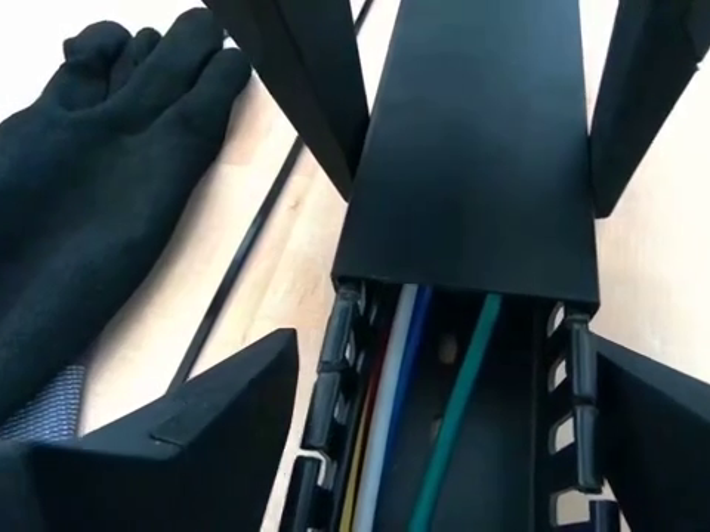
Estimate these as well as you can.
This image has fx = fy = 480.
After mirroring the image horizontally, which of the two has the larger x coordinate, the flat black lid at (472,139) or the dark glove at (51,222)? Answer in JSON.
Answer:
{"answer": "the dark glove"}
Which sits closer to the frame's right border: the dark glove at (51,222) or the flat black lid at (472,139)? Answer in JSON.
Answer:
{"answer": "the flat black lid"}
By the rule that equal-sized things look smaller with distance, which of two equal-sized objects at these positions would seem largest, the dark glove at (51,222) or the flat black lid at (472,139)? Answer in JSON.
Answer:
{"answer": "the flat black lid"}
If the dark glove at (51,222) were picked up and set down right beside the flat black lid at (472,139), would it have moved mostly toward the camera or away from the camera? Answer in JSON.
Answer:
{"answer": "toward the camera"}
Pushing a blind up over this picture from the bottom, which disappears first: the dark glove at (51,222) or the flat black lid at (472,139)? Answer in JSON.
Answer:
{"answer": "the dark glove"}
